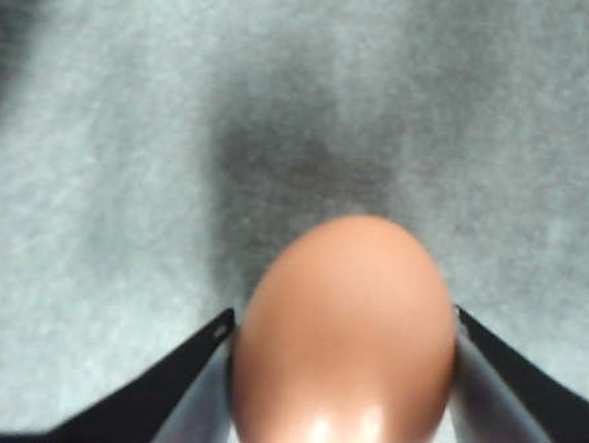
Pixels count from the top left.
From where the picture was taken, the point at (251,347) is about 10.6cm away.
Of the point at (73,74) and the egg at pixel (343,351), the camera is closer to the egg at pixel (343,351).
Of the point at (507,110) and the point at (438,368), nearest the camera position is the point at (438,368).
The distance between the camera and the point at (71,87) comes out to 13.8cm.
